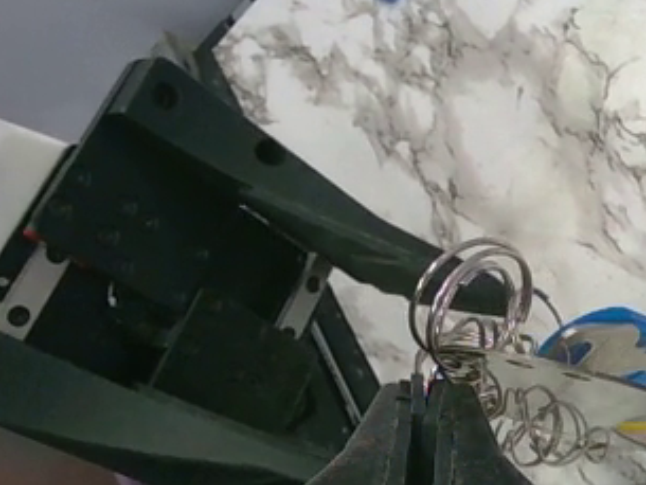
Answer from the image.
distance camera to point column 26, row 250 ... 0.24 meters.
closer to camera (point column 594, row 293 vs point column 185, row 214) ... Point column 185, row 214.
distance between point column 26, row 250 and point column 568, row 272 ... 0.27 meters.
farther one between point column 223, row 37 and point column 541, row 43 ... Point column 223, row 37.
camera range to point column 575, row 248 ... 0.42 meters.
